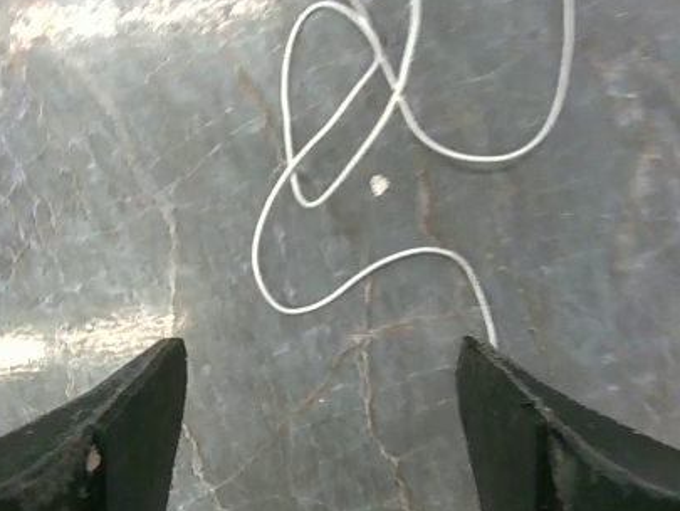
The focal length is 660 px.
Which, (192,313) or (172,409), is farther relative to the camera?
(192,313)

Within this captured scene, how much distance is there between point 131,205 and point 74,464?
0.532 feet

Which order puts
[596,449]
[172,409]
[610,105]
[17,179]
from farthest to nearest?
[610,105], [17,179], [172,409], [596,449]

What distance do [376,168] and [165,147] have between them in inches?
3.01

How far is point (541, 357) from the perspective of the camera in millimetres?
253

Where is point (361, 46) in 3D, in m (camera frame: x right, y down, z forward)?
(0.008, -0.075, 0.239)

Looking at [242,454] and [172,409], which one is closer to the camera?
[172,409]

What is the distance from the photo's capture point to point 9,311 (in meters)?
0.232

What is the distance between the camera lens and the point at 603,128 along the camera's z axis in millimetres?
250

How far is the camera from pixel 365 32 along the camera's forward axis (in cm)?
23.8

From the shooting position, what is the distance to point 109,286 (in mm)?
235

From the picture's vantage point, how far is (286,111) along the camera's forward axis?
0.234 metres

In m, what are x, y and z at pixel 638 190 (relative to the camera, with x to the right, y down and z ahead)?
(0.114, -0.025, 0.253)

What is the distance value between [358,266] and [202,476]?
3.87 inches

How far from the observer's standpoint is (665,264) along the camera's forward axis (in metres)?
0.256

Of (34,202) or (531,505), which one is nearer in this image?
(531,505)

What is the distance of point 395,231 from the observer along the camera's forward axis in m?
0.244

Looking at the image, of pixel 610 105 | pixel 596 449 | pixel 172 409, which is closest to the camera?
pixel 596 449

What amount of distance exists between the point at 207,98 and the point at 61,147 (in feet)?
0.178

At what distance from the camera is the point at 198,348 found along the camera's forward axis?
0.787 feet

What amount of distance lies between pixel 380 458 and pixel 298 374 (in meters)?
0.046

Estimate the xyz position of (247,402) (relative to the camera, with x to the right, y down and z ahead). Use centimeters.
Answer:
(-3.4, 5.5, 24.3)
